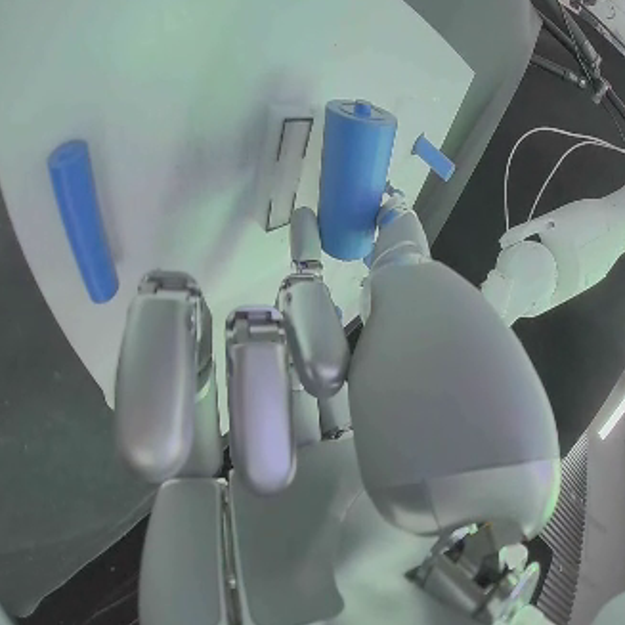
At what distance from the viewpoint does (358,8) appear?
3.66 inches

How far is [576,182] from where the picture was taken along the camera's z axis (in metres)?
0.396

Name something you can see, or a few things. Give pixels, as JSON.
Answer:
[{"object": "board", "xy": [161, 18]}, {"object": "blue peg", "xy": [83, 218]}, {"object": "cylinder", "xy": [356, 178]}]

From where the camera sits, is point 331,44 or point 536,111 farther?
point 536,111

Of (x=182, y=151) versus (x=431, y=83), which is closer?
(x=182, y=151)

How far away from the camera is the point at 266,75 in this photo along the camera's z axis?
94 millimetres

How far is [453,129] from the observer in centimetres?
28.0

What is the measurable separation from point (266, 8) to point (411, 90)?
0.468 feet

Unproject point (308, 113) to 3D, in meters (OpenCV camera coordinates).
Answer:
(-0.005, -0.085, 0.123)

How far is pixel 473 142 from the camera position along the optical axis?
1.285 ft

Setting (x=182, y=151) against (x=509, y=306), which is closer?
(x=182, y=151)

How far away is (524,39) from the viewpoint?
0.254 meters

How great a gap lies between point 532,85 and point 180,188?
80.7cm

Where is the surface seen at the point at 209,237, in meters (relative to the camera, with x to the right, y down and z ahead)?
(-0.056, -0.031, 0.133)

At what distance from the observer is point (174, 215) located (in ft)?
0.359

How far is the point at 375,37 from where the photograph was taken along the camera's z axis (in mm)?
111

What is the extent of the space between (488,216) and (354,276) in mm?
553
